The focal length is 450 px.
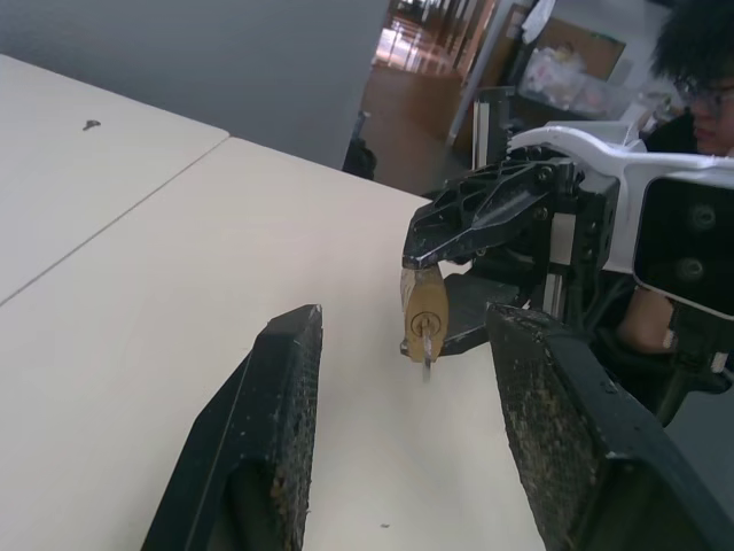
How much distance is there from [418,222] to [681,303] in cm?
10.0

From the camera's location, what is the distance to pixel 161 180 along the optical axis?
0.437 metres

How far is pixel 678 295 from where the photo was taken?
0.492 ft

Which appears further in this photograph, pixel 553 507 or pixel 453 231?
pixel 453 231

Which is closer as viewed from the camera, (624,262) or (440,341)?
(440,341)

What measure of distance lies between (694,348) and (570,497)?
0.132 metres

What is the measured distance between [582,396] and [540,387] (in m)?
0.010

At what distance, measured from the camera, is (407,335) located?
0.120 m

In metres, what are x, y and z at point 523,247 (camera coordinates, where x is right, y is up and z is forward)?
(0.059, 0.012, 0.171)

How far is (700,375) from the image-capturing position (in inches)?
6.54

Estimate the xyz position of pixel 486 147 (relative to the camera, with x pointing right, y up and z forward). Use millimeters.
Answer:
(44, 48, 167)

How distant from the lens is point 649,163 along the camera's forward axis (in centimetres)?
15.6

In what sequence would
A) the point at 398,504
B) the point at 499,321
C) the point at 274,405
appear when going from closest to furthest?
the point at 274,405 → the point at 499,321 → the point at 398,504

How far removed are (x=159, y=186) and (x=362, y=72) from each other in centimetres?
45.8

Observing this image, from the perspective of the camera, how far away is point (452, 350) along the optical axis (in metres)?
0.144

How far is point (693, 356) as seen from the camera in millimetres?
164

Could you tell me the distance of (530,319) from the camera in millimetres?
90

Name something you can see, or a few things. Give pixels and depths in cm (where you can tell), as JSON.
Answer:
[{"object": "key", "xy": [424, 344], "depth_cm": 11.9}, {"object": "person", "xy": [699, 70]}]
